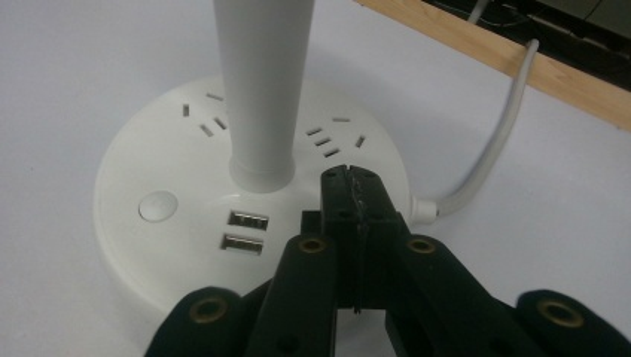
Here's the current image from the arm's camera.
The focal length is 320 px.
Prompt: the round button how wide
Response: 1.2 cm

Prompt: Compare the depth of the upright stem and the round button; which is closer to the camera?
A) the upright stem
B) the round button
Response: A

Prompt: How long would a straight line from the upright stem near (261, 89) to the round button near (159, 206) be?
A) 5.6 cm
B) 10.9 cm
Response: A

